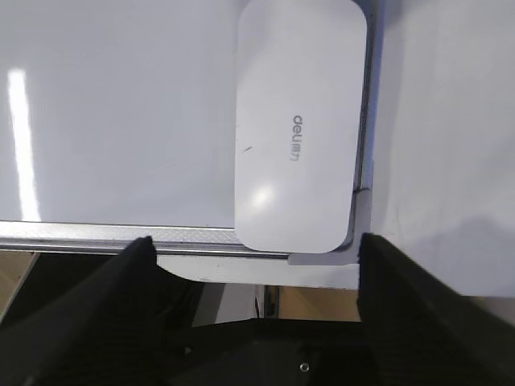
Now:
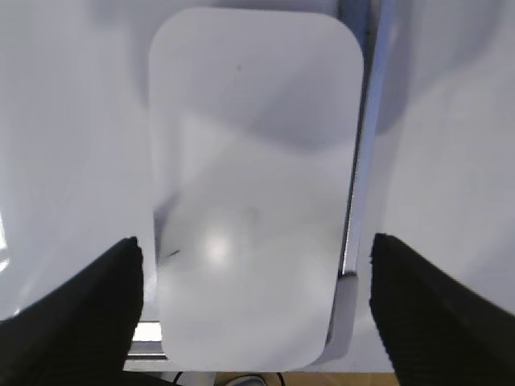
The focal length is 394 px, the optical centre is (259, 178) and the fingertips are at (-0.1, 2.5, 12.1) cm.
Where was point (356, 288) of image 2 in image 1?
[370, 199]
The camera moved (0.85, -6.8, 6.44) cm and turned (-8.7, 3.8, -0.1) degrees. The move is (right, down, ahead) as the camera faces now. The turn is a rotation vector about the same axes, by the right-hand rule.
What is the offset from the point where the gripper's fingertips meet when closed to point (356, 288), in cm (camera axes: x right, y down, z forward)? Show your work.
In image 1: (370, 199)
Lens distortion: small
Corrected for the turn = (370, 199) rotated by (8.7, -3.8, 0.1) degrees = (343, 139)
Parallax in y = 139 - 288 = -149 px
Pixels from centre = 139 - 178 = -39 px
Depth = (focal length * move down - pixels from centre * move ahead) / parallax = (394 * (-6.8) - (-39) * 6.44) / (-149) = (-2679.2 - (-251.16)) / (-149) = -2428.04 / (-149) = 16.3 cm
Right of the camera = (x - centre x) * depth / focal length = (356 - 259) * 16.3 / 394 = 4.0 cm
Down from the camera = (y - centre y) * depth / focal length = (288 - 178) * 16.3 / 394 = 4.6 cm
From the fingertips = (right, down, depth) - fingertips = (4.0, 4.6, 16.3) - (-0.1, 2.5, 12.1) = (4.1, 2.1, 4.2) cm
If I closed now, would that point be between the fingertips? no
